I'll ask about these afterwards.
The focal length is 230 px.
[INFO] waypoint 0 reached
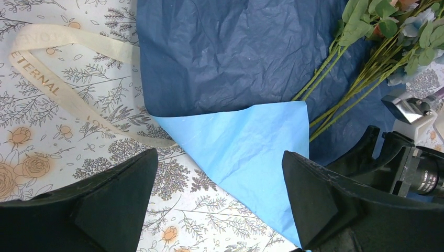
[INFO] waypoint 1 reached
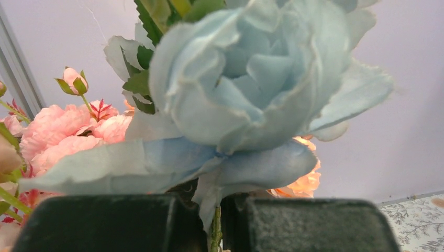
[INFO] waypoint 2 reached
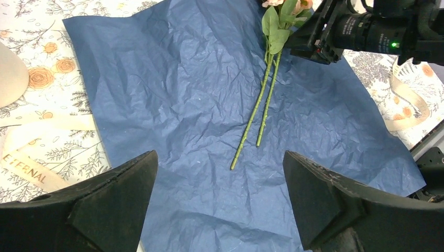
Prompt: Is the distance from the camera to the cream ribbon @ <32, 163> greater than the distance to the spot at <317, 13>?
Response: No.

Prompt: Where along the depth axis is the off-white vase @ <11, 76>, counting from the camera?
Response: 12.0 inches.

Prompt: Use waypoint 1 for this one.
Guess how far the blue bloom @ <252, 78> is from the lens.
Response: 2.4 inches.

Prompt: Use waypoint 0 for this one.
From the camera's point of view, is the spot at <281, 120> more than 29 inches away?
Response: No.

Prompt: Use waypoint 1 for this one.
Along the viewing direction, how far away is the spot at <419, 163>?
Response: 24.7 inches.

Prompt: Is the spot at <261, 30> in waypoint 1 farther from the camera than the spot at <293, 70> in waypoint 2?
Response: No.

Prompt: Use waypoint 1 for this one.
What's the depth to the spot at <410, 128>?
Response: 22.8 inches.

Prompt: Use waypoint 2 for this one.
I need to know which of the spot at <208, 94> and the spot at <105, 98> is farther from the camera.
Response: The spot at <208, 94>.

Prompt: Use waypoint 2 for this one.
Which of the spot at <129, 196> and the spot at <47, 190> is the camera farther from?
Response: The spot at <47, 190>.

